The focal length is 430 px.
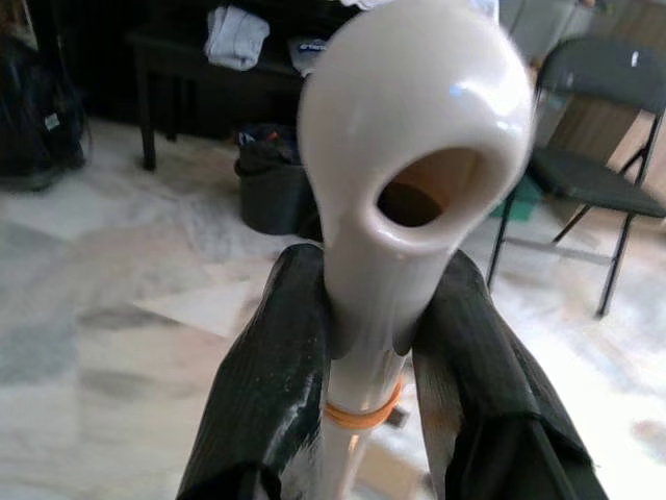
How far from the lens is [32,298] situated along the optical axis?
97.2cm

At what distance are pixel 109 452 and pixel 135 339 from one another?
0.238 m

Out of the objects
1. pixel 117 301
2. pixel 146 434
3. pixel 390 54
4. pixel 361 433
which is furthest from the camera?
pixel 117 301

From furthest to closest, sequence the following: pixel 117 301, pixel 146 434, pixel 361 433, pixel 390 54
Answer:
pixel 117 301 → pixel 146 434 → pixel 361 433 → pixel 390 54

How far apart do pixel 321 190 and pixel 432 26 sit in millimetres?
29

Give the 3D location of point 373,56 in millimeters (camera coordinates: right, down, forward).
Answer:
(5, -28, 63)

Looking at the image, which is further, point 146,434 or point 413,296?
point 146,434

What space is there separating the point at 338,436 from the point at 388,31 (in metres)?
0.096

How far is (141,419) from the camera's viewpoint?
833 mm

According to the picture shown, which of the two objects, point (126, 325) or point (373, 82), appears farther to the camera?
point (126, 325)

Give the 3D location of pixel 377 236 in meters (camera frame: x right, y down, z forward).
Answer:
(0.006, -0.002, 0.063)

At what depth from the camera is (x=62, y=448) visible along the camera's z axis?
791 mm

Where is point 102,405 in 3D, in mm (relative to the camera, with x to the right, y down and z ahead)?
(-463, 312, 838)

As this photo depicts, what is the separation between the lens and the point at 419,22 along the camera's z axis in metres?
0.062

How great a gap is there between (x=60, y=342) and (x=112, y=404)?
193 millimetres

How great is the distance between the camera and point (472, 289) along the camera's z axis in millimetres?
78

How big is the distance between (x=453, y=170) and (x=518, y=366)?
31 mm

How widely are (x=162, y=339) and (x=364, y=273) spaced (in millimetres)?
999

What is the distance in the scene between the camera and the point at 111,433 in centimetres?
81.2

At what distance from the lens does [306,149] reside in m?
0.065

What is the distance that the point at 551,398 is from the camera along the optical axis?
0.062 metres

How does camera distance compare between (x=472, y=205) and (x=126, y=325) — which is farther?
(x=126, y=325)

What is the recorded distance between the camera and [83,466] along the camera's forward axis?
30.73 inches
